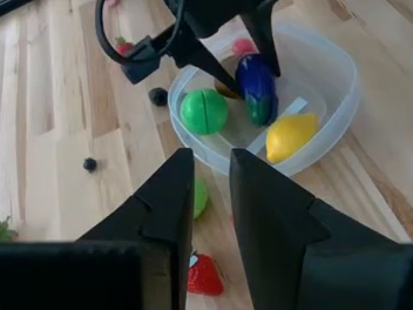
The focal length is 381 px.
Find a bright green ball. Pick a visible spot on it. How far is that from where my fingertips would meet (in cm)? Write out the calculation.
Where the fingertips would meet: at (218, 168), depth ≈ 11.0 cm
Bright green ball: at (204, 110), depth ≈ 37.4 cm
Forward = object depth - fingertip depth = 37.4 - 11.0 = 26.4 cm
Right of the fingertips ≈ 1.1 cm
Down from the fingertips ≈ -1.1 cm
Total distance = √(forward² + right² + down²) = √(26.4² + 1.1² + (-1.1)²) = 26.4 cm
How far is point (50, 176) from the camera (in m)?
0.456
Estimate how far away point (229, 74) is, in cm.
37.7
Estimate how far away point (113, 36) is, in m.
0.571
